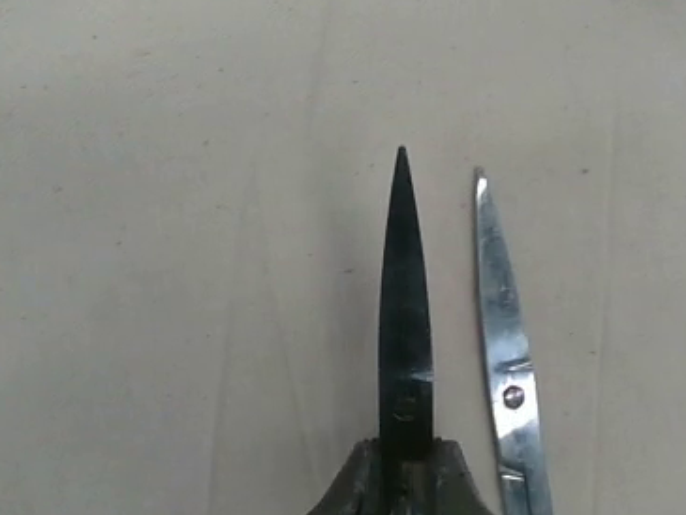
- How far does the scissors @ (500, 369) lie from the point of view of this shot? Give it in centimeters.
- 14.8 cm.
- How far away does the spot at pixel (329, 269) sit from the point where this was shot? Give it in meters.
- 0.146 m.
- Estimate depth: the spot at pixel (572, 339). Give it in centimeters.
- 14.9 cm.
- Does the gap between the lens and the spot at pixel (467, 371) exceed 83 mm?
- Yes.
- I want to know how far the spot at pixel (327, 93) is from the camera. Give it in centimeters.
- 14.2 cm.
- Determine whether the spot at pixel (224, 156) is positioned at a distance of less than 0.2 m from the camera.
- Yes.
